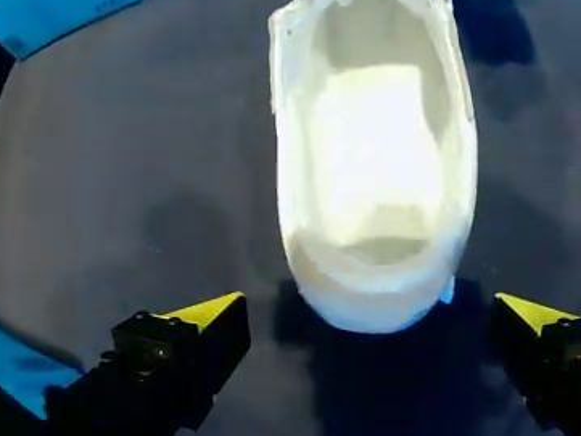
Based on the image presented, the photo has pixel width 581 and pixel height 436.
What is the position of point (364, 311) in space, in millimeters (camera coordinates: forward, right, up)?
(95, 20, -28)

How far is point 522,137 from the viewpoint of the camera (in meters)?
0.195

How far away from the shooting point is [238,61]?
0.878 feet

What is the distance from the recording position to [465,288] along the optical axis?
190mm

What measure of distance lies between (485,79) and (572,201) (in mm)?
115

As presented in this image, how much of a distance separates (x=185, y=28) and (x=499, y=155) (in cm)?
31.1

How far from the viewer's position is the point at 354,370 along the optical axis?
0.199m

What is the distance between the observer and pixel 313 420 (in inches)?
7.85

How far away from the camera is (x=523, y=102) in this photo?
0.651 feet

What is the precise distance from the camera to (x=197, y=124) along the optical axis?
0.865 ft

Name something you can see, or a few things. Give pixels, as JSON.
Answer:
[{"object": "shoe", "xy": [375, 147]}]

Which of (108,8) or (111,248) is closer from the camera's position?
(111,248)

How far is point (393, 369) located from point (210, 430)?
14.4 cm

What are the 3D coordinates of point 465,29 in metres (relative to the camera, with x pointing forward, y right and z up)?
(0.222, 0.140, 0.155)

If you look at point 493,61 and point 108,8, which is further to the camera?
point 108,8

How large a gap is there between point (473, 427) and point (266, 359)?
14.4cm

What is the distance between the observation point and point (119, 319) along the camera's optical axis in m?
0.250

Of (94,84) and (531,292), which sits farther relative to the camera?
(94,84)
